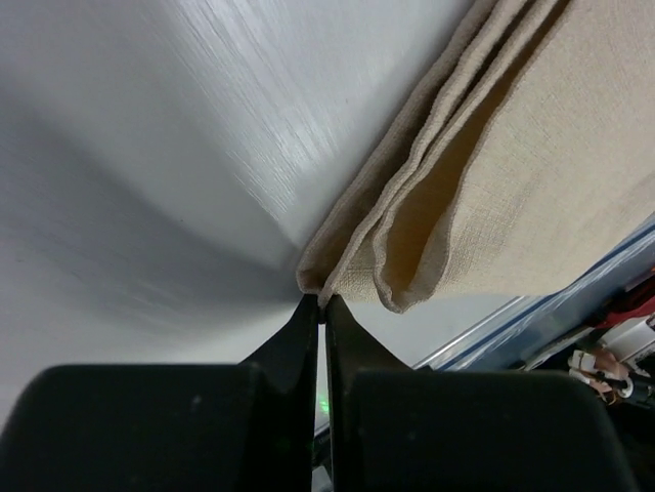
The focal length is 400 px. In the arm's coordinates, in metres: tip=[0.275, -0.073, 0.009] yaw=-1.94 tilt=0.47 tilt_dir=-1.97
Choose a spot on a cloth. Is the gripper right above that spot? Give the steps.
Cloth: pixel (510, 173)
Where the gripper would land: (316, 293)
Offset right in the picture ~ 0.074 m
Offset up in the picture ~ 0.034 m
Picture right, in the arm's axes = (cos(yaw), sin(yaw)) = (cos(-1.94), sin(-1.94)) = (-0.361, -0.933)
Picture up, in the arm's axes = (-sin(yaw), cos(yaw)) = (0.933, -0.361)
Move = offset right * picture right + offset up * picture up = 0.074 * (-0.361, -0.933) + 0.034 * (0.933, -0.361) = (0.005, -0.081) m
Target = tip + move = (0.275, -0.073) + (0.005, -0.081) = (0.280, -0.154) m
Length of the move = sqrt(0.005**2 + (-0.081)**2) = 0.081 m
Lined up (within 0.02 m)? 0.081 >= 0.02, so no
